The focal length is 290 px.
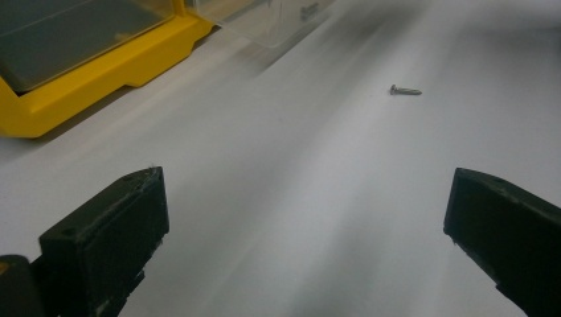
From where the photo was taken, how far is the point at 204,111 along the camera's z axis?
19.3 centimetres

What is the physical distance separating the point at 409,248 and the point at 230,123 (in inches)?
5.00

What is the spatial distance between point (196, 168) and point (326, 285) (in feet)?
0.306

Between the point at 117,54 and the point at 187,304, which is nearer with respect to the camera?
the point at 187,304

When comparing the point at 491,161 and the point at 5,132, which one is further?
the point at 491,161

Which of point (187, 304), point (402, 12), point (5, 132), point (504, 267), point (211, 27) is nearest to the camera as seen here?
point (504, 267)

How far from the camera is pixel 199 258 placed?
0.134 m

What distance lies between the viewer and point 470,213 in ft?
0.228

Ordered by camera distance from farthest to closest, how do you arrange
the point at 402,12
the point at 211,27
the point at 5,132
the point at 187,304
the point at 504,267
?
the point at 402,12 → the point at 211,27 → the point at 5,132 → the point at 187,304 → the point at 504,267

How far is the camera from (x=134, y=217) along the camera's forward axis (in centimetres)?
7.3

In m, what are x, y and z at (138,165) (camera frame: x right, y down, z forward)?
(-0.082, 0.004, 0.164)

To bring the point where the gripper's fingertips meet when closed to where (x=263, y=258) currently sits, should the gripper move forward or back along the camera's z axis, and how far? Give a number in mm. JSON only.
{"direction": "forward", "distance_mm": 23}

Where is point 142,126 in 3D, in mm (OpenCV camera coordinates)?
(-88, -21, 182)

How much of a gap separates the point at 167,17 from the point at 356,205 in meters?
0.185

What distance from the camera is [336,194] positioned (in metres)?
0.160

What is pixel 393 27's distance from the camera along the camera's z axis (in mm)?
280

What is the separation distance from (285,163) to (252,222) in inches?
1.67

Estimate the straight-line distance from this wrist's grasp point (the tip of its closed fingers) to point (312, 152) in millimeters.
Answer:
66

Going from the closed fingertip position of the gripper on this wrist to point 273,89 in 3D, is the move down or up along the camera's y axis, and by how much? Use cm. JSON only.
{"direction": "up", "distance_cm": 5.9}

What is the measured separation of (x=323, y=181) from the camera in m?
0.165

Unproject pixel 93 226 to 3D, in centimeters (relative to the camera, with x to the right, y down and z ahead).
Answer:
(-4.0, 1.4, 6.0)

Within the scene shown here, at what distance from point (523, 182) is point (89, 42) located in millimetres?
277

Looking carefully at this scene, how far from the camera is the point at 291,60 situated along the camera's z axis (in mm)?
236

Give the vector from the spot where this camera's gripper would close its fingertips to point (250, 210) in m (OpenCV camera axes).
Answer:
(-0.025, 0.020, 0.037)

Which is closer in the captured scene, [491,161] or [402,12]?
[491,161]

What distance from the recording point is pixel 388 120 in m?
0.199

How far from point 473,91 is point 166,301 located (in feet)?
0.833
